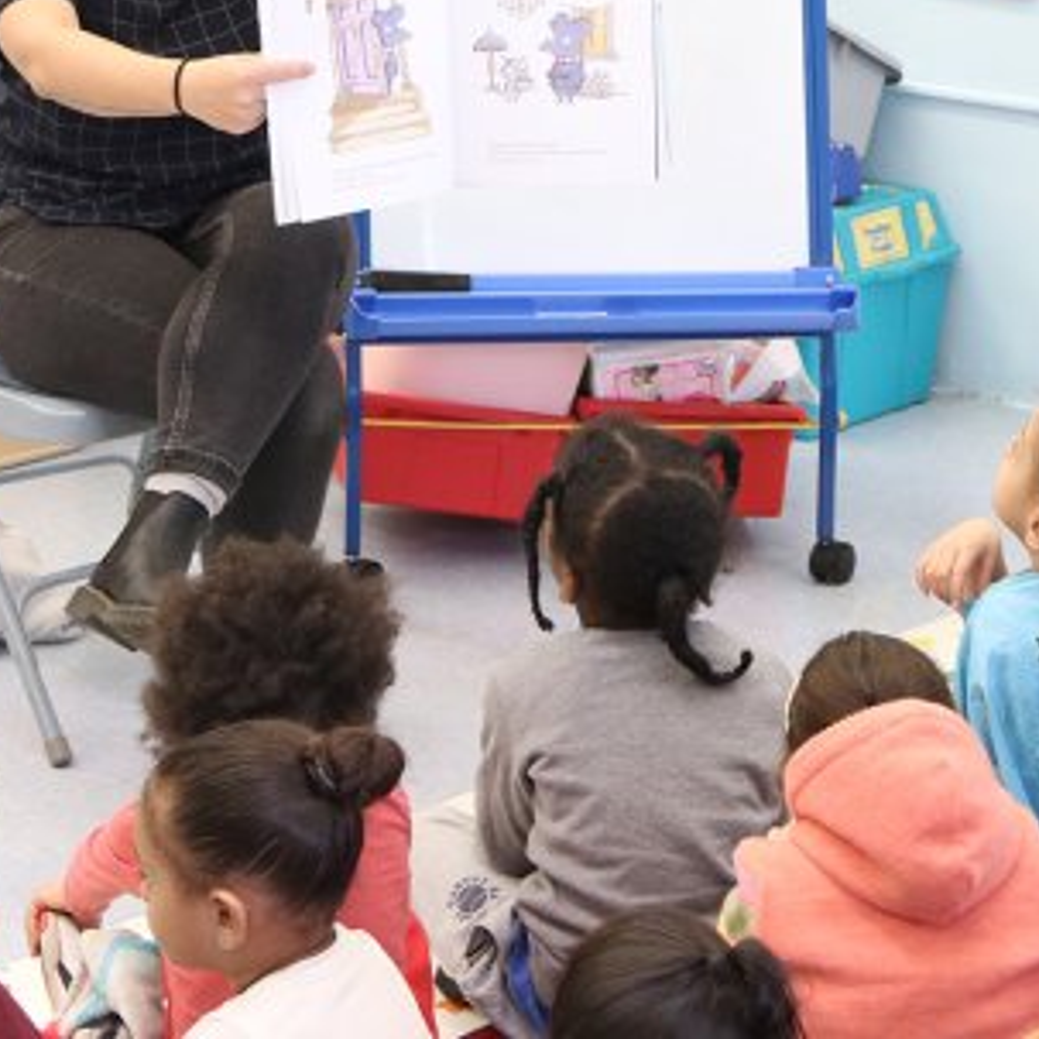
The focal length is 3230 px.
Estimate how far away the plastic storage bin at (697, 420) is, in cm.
457.8
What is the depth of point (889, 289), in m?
5.109
